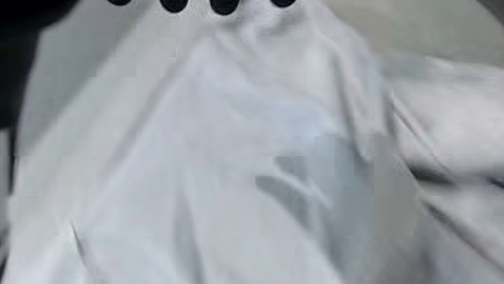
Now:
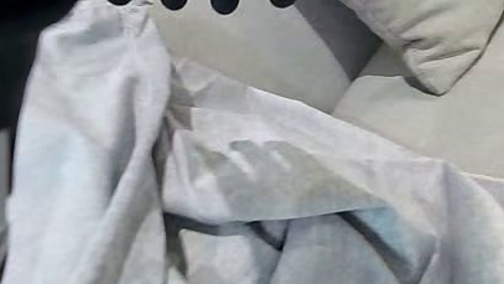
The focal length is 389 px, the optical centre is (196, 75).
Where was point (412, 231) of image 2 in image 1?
out of view
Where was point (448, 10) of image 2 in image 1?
out of view
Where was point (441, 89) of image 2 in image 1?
out of view
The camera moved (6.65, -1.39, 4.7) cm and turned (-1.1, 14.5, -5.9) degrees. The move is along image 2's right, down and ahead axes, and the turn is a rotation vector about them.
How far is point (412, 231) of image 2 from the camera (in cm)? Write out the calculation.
In image 1: out of view, so can't triangulate
Depth by eye ≈ 17.8 cm
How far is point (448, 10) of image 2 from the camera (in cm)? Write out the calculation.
In image 1: out of view, so can't triangulate
Depth by eye ≈ 33.6 cm
